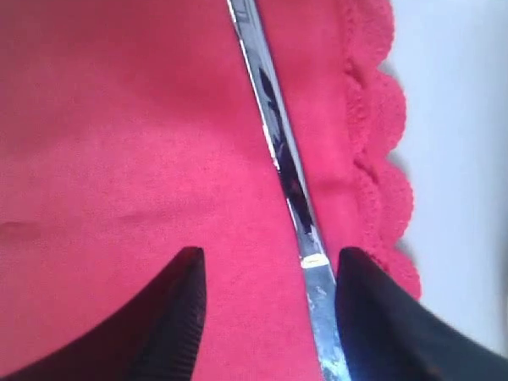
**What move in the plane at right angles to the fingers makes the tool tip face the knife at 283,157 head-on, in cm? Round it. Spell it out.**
right: zero centimetres, up: two centimetres

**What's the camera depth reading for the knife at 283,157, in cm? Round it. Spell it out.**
sixteen centimetres

